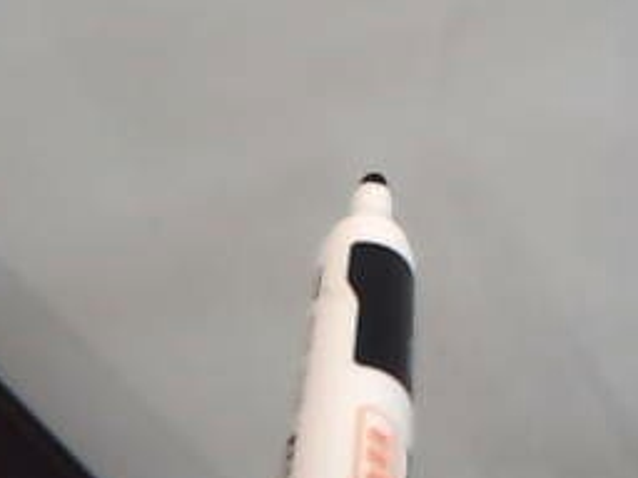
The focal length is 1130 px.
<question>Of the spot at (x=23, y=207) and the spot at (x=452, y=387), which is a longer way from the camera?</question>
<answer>The spot at (x=23, y=207)</answer>
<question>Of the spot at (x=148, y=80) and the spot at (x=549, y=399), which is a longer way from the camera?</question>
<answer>The spot at (x=148, y=80)</answer>
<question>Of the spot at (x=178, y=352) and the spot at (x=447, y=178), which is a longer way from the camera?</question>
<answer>The spot at (x=178, y=352)</answer>
